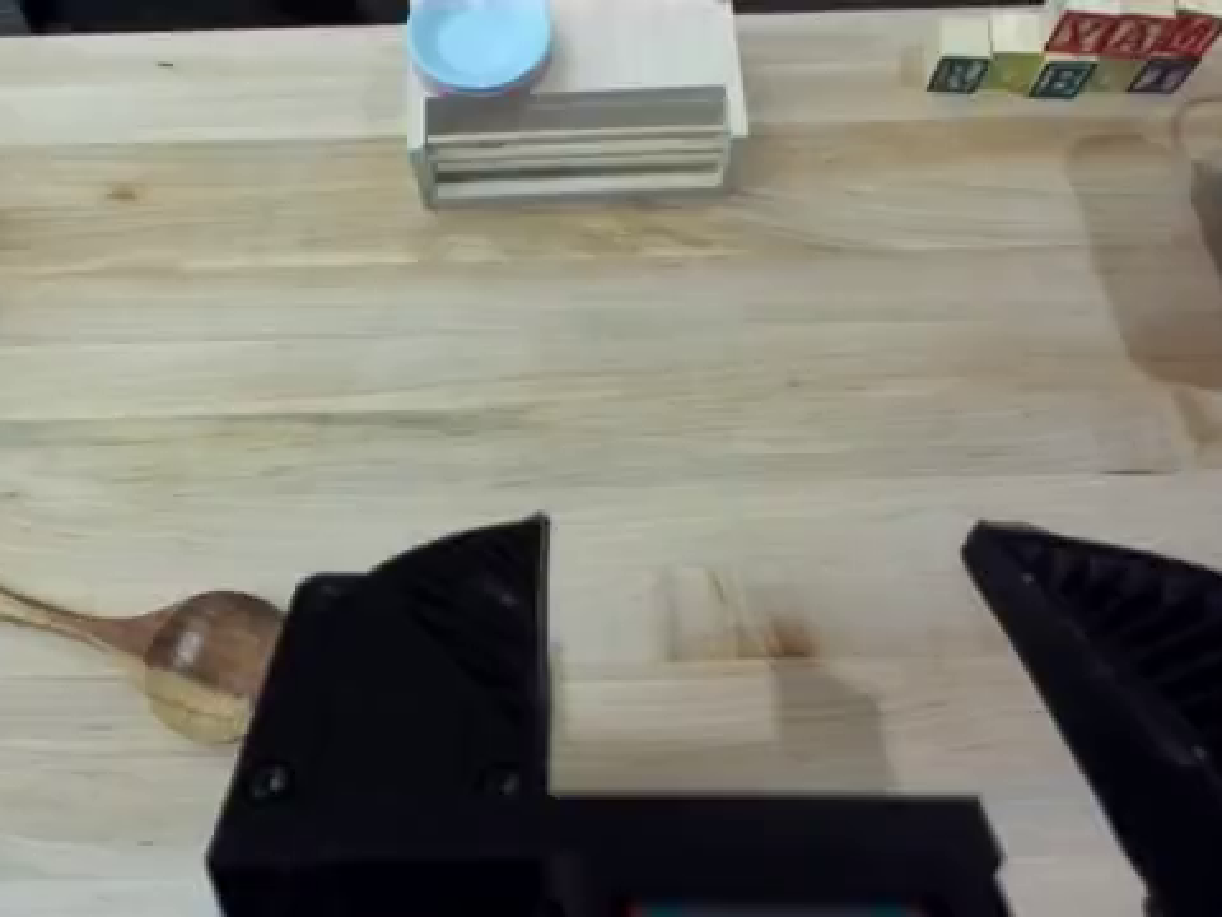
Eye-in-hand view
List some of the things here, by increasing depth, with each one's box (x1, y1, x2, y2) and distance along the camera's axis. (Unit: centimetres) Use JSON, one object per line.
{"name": "small wooden block", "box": [988, 10, 1049, 94], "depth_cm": 54.2}
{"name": "small wooden block", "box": [927, 15, 993, 94], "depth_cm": 54.3}
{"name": "small wooden block", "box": [1029, 53, 1097, 99], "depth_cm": 54.8}
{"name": "small wooden block", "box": [1128, 56, 1199, 94], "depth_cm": 54.9}
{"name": "small wooden block", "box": [1085, 59, 1146, 92], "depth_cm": 55.0}

